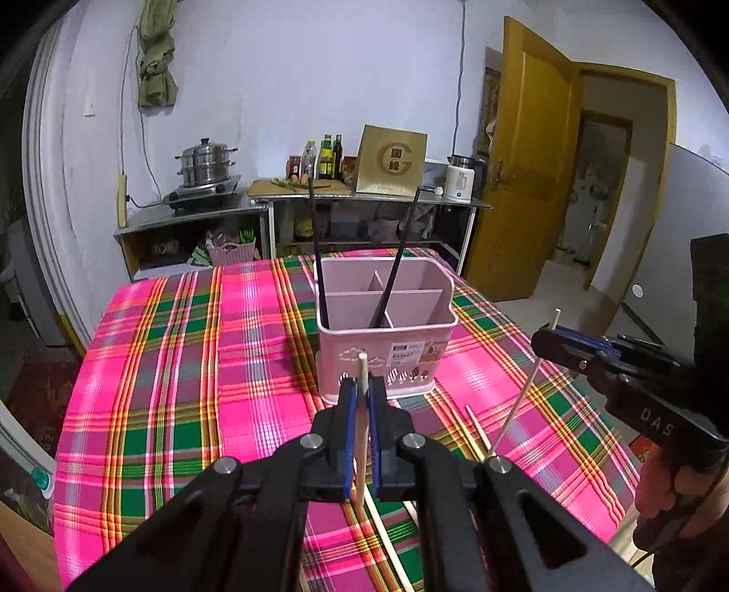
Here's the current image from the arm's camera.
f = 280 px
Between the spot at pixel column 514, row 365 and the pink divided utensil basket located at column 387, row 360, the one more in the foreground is the pink divided utensil basket located at column 387, row 360.
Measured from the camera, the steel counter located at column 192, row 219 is 0.94 m away.
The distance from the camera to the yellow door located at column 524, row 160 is 1.26 m.
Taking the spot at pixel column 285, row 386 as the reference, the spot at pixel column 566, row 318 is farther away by 1.49 m.
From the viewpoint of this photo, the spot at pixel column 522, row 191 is 1.39 m away.
